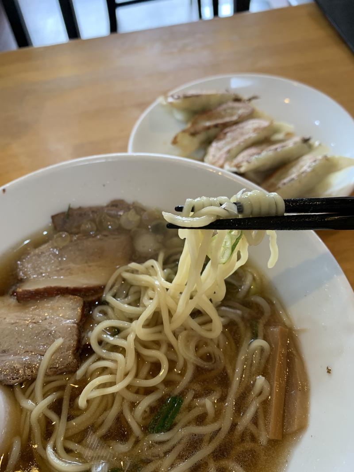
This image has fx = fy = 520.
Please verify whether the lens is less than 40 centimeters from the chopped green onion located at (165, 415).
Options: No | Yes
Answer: Yes
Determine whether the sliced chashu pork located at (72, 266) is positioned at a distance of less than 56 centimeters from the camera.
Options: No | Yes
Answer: Yes
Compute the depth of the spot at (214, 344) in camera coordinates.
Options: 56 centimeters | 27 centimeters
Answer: 27 centimeters
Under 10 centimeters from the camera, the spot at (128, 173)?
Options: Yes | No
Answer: No
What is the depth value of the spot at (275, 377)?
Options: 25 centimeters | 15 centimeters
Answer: 25 centimeters
